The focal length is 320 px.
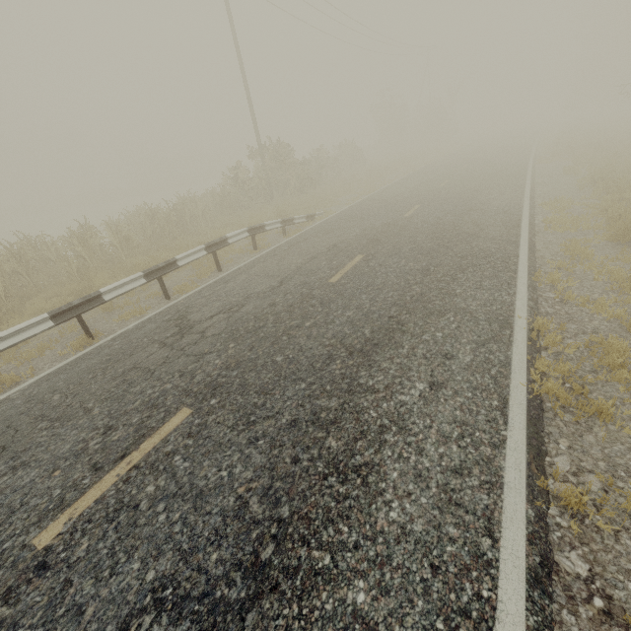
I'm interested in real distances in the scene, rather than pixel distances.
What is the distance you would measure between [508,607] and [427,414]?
1667 mm

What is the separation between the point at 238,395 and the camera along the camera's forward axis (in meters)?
4.20

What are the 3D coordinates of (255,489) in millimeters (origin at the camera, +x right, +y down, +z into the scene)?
(-570, 1663, 3016)

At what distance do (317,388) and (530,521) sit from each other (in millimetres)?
2419

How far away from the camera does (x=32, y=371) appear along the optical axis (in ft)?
20.0

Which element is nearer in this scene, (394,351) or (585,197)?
(394,351)

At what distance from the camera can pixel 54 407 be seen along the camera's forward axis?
4.66 metres

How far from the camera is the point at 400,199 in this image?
14.2 meters

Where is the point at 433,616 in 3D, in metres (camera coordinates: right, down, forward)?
(0.79, 2.02, 2.11)

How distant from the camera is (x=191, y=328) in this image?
20.3ft

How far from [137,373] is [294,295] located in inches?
128

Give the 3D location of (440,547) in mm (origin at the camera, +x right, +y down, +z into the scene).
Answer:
(967, 1800, 2445)

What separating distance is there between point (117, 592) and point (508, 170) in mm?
21430

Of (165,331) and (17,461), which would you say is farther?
(165,331)

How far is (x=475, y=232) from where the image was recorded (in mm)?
8805

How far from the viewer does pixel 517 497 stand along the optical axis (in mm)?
2709

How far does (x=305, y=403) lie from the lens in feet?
12.8

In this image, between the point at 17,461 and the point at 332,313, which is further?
the point at 332,313

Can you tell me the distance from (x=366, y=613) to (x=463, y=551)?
33.8 inches

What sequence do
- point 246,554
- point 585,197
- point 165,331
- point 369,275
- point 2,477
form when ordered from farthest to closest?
point 585,197 > point 369,275 > point 165,331 > point 2,477 > point 246,554

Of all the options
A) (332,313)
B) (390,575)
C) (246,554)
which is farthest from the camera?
(332,313)

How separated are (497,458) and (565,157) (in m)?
24.0
